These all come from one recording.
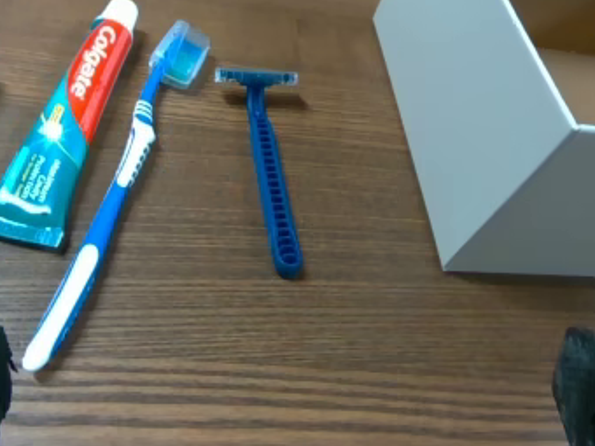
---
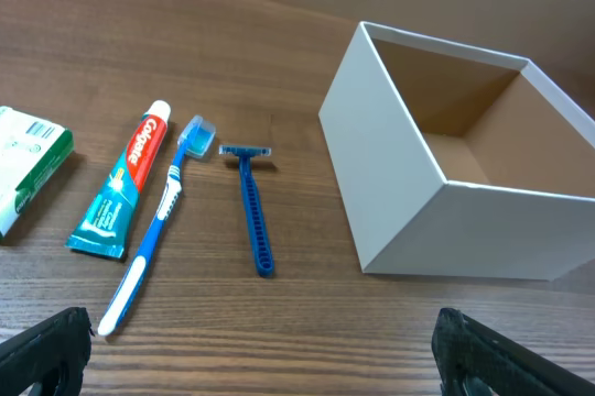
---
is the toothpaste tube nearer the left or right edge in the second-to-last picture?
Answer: left
